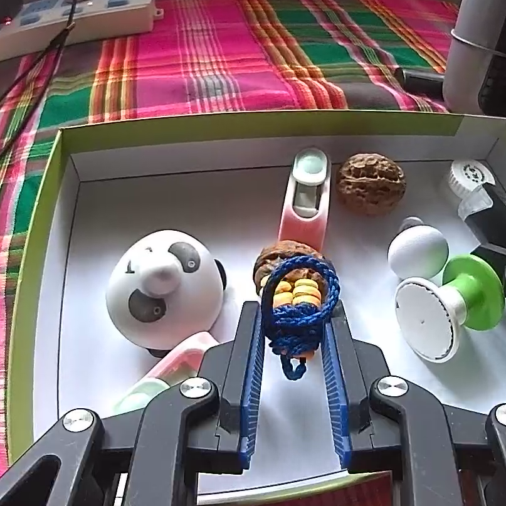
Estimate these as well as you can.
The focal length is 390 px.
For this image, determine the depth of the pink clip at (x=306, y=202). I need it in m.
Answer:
The depth is 0.156 m.
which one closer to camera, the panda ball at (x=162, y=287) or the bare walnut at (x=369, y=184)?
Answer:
the panda ball
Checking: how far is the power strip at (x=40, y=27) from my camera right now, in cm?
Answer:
Looks like 24.2 cm.
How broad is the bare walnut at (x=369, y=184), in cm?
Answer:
3.2 cm or so.
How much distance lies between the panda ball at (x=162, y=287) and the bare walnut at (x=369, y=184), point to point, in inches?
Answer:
3.7 in or so.
